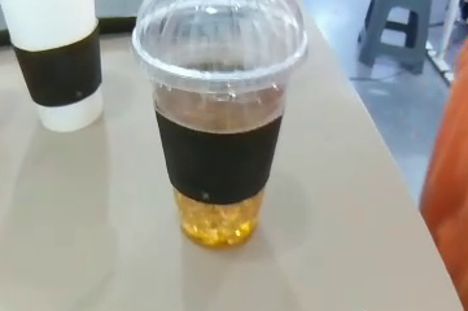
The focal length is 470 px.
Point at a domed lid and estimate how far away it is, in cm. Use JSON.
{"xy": [218, 29], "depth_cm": 20.2}
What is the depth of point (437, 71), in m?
2.183
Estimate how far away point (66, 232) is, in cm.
32.9
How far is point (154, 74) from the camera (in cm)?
21.6
